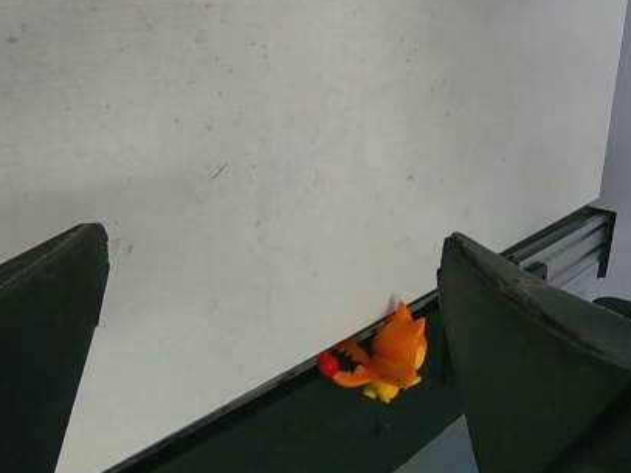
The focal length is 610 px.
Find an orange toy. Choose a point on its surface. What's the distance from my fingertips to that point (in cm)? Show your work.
Where the fingertips would meet: at (270, 243), depth ≈ 14.9 cm
Orange toy: at (389, 371), depth ≈ 43.1 cm
Forward = object depth - fingertip depth = 43.1 - 14.9 = 28.2 cm
Right of the fingertips ≈ 7.5 cm
Down from the fingertips ≈ 12.3 cm
Straight-line distance = √(forward² + right² + down²) = √(28.2² + 7.5² + 12.3²) = 31.7 cm
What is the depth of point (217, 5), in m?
0.30
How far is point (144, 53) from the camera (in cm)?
27.3
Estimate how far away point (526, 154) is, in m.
0.58
